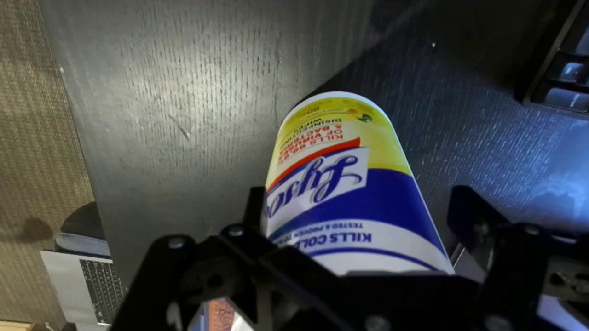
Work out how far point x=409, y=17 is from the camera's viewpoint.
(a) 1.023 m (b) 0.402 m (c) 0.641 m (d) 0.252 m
(d) 0.252 m
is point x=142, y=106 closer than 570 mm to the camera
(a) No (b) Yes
(b) Yes
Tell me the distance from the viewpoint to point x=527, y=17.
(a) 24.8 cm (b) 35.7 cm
(a) 24.8 cm
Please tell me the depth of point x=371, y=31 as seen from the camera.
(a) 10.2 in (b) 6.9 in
(a) 10.2 in
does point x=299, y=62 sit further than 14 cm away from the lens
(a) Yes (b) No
(a) Yes
